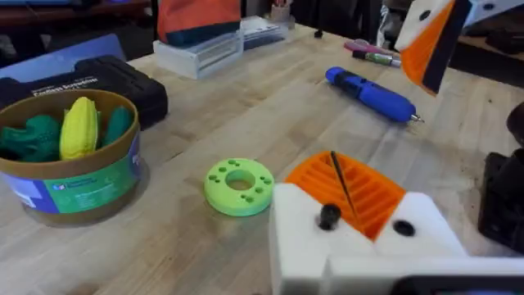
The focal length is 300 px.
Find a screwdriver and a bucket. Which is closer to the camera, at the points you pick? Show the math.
Screwdriver: pixel (386, 102), depth ≈ 54.4 cm
Bucket: pixel (75, 191), depth ≈ 28.4 cm
Depths: 28.4 < 54.4
Closer: bucket
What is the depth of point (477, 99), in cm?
67.0
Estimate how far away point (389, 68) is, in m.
0.765
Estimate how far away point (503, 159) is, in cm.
47.2
